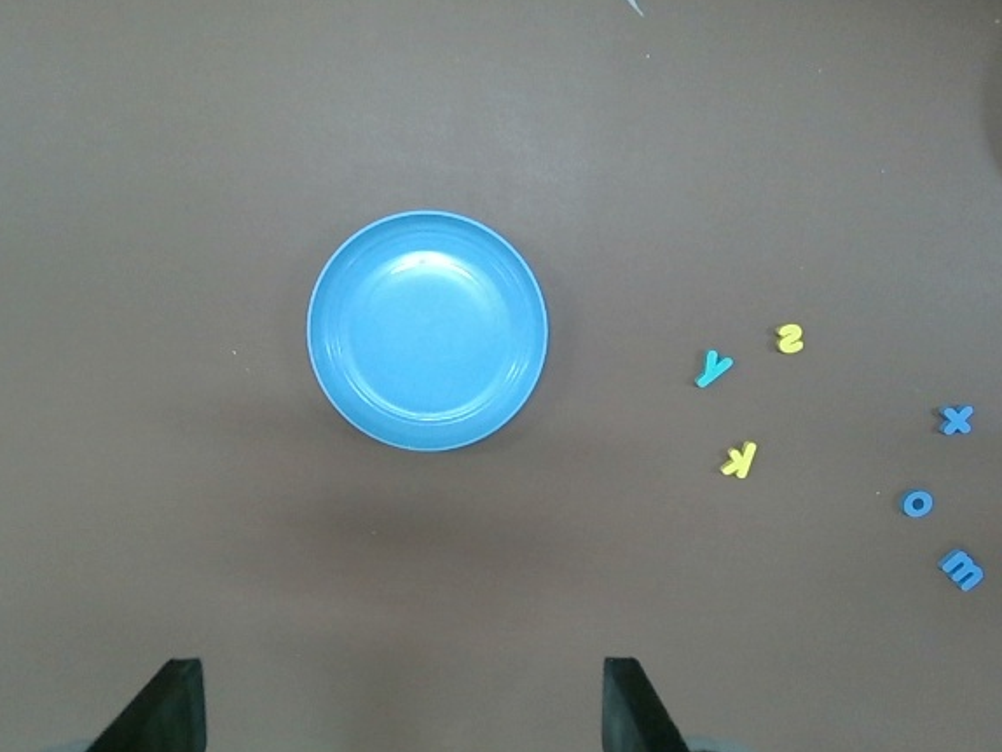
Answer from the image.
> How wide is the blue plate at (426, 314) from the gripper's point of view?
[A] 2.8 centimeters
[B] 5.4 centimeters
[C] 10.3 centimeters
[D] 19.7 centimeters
[D]
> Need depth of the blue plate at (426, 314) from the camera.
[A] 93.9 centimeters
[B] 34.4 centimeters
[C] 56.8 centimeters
[C]
